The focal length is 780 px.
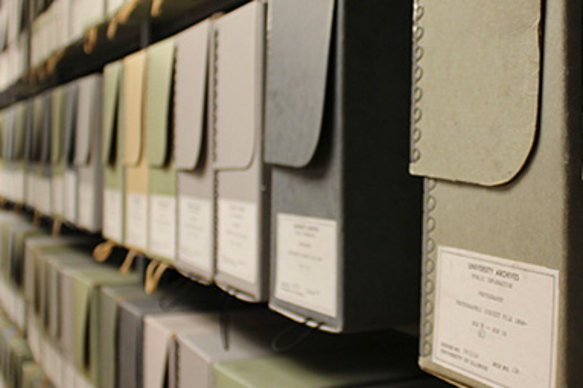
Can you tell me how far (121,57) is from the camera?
2426mm

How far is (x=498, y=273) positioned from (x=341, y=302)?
9.5 inches

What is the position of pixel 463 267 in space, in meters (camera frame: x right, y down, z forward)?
(0.13, 0.05, 0.57)

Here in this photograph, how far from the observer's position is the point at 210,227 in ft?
3.52

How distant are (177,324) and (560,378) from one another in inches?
35.3

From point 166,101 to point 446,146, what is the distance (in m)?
0.75

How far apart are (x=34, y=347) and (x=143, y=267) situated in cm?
96

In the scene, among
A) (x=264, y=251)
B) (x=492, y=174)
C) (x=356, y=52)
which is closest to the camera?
(x=492, y=174)

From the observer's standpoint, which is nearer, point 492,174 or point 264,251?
point 492,174

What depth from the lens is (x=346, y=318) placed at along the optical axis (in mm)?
751

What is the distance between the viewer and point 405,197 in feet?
2.55

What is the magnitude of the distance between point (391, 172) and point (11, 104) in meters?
3.48

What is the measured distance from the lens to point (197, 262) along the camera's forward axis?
3.72ft

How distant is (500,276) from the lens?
0.53 meters

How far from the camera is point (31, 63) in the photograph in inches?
106

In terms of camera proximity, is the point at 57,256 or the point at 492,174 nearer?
the point at 492,174

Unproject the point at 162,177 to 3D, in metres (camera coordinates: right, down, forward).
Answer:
(-0.21, -0.03, 1.30)

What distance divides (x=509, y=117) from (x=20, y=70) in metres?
2.65

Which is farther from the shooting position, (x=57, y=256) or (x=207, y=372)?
(x=57, y=256)

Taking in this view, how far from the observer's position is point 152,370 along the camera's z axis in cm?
130

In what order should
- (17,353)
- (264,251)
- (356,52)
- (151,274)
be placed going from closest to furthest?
1. (356,52)
2. (264,251)
3. (151,274)
4. (17,353)

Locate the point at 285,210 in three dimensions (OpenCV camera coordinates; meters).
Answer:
(-0.01, 0.02, 0.86)

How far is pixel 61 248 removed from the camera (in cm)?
238
